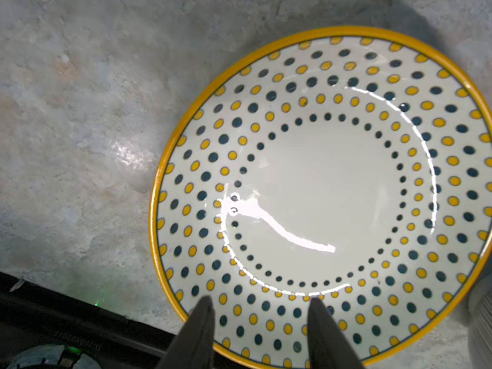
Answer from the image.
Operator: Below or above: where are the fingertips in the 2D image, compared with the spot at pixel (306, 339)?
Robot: Above.
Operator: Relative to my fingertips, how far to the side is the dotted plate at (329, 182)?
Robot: 4.8 cm to the right.
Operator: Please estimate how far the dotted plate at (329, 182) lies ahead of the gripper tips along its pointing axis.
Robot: 9.8 cm.
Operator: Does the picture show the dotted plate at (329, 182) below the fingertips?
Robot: No.
